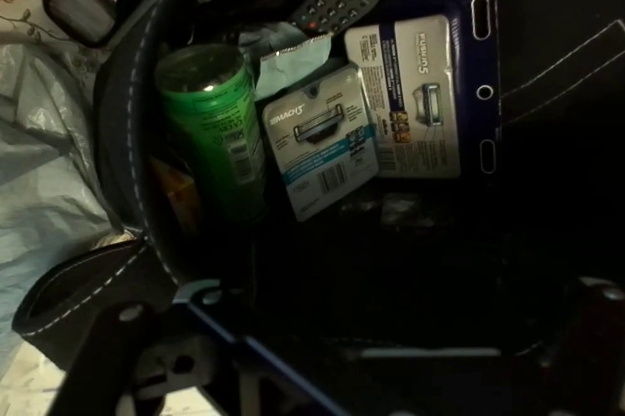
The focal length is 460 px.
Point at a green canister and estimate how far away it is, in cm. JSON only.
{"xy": [216, 141], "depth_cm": 33.8}
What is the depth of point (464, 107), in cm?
37.8
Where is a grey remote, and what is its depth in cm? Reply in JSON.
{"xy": [338, 0], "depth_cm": 35.5}
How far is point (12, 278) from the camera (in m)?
0.313
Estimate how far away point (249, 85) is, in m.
0.332
